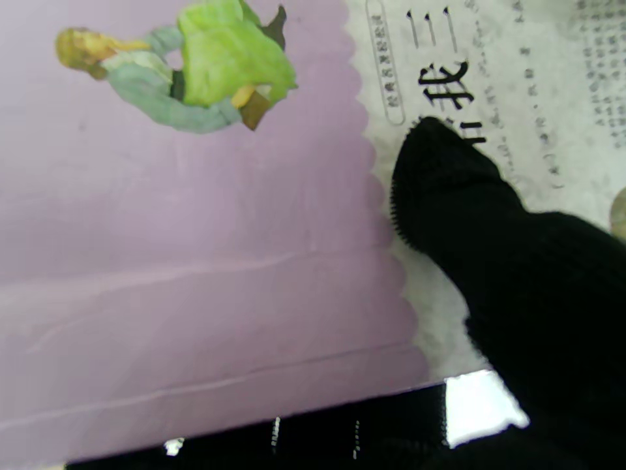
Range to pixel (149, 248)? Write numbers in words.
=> nine centimetres
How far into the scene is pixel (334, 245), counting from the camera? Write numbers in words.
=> ten centimetres
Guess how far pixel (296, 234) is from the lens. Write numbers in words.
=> ten centimetres
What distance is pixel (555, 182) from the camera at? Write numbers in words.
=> twelve centimetres
